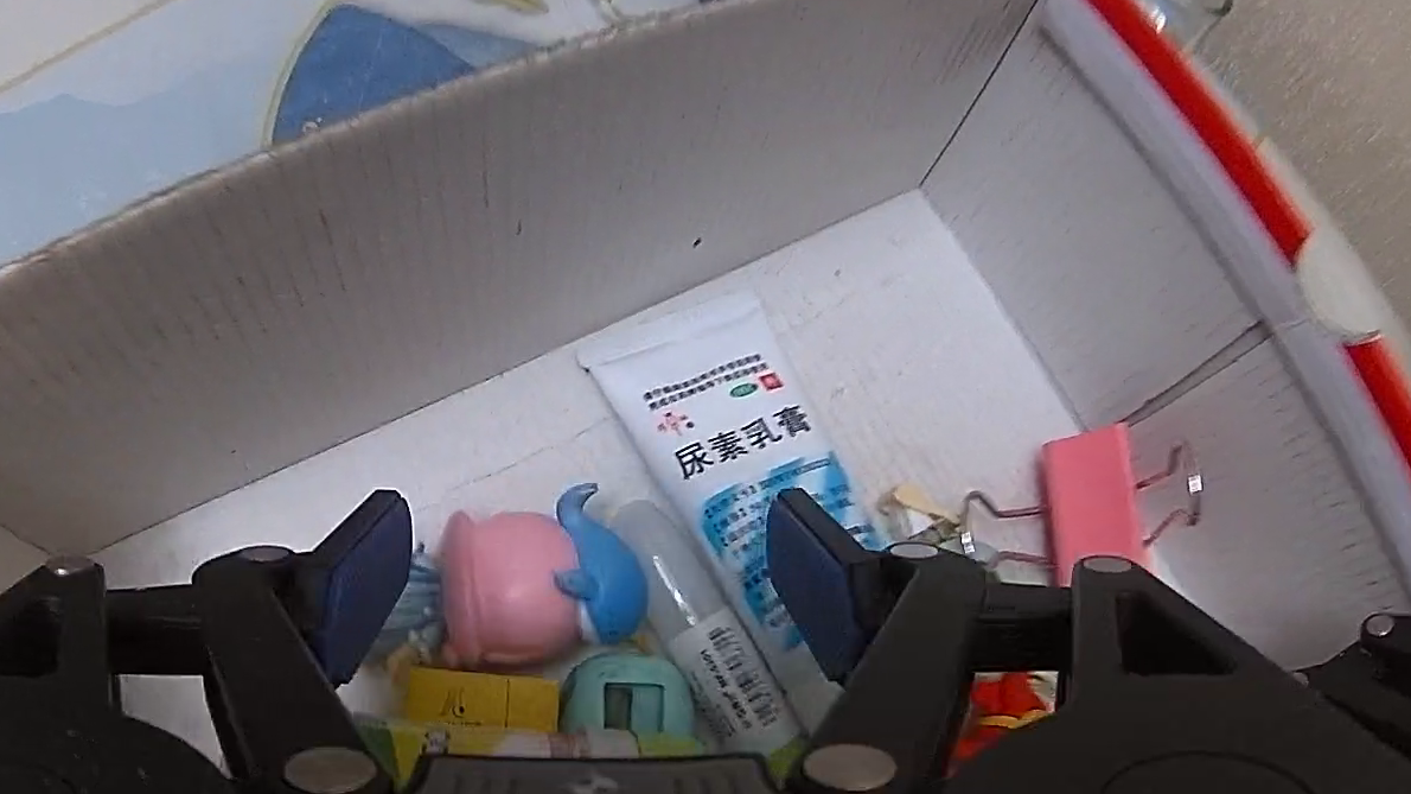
Quick check: width of the glossy pink toy?

Probably around 24 mm.

What's the 3D distance the box located at (1004, 230) to the glossy pink toy located at (504, 611)?

183 mm

What distance is the box located at (1004, 230) from the camera at?

249 mm or so.

